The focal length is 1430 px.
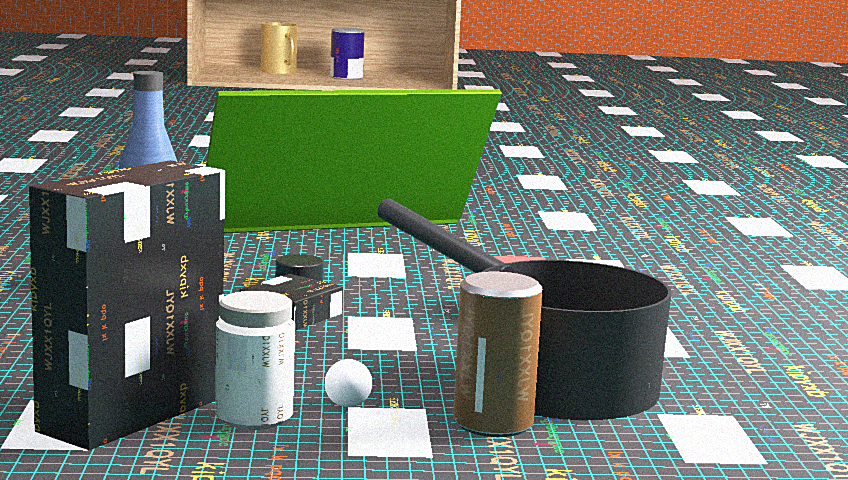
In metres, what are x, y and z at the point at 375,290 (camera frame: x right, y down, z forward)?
(-0.053, 0.055, 1.553)

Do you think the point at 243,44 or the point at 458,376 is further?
the point at 243,44

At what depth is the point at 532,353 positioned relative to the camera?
1.142 metres

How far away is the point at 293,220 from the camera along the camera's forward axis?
179.7 centimetres

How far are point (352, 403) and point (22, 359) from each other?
31.7 cm

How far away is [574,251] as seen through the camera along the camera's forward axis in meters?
1.764

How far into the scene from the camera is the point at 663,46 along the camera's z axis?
4049 mm

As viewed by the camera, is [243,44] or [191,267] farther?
[243,44]

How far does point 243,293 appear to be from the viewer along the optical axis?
1.158 meters

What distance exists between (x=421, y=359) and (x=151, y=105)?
0.391m

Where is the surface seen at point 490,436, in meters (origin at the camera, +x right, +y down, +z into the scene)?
(0.053, 0.158, 1.148)

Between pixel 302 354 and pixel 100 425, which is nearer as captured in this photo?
pixel 100 425

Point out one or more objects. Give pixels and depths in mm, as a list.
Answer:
- box [124, 298]: 1088 mm
- jar [254, 360]: 1121 mm

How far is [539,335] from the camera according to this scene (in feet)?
3.877

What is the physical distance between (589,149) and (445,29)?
3.130 ft

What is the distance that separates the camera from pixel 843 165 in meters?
2.442

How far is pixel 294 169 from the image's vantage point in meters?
1.733

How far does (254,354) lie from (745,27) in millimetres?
3185
